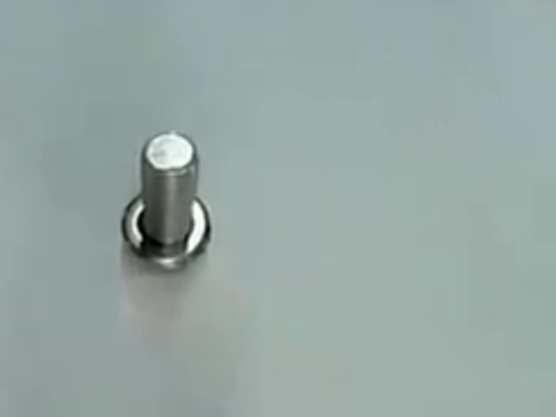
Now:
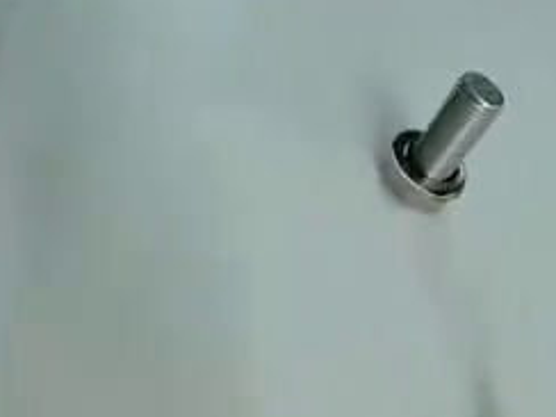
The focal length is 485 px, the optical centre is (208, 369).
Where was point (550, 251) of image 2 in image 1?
[334, 309]
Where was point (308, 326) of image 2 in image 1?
[20, 394]
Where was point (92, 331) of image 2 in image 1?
out of view
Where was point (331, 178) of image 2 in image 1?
[74, 245]
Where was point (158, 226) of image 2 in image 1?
out of view
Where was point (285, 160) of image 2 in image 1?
[35, 228]
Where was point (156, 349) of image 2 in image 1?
out of view
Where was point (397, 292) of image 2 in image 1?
[113, 362]
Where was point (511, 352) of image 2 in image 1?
out of view
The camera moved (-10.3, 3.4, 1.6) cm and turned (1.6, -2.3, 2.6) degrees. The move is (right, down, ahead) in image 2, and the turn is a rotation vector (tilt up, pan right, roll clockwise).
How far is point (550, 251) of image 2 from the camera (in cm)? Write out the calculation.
In image 1: (334, 309)
Lens distortion: too large to triangulate
Depth ~ 18.6 cm
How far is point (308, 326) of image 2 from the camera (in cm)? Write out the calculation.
In image 1: (20, 394)
Lens distortion: too large to triangulate
Depth ~ 17.1 cm
